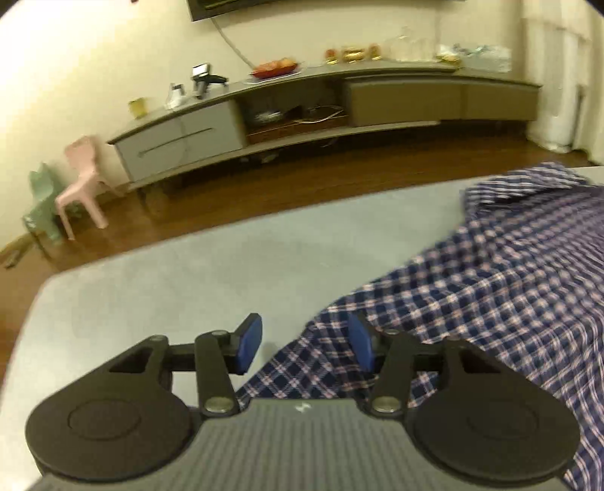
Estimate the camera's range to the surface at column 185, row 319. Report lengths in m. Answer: 0.25 metres
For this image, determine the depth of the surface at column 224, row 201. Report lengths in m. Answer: 1.35 metres
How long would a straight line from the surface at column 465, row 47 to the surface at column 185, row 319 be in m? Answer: 2.00 metres
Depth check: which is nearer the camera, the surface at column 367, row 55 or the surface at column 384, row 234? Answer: the surface at column 384, row 234
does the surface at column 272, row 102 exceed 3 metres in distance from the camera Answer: no
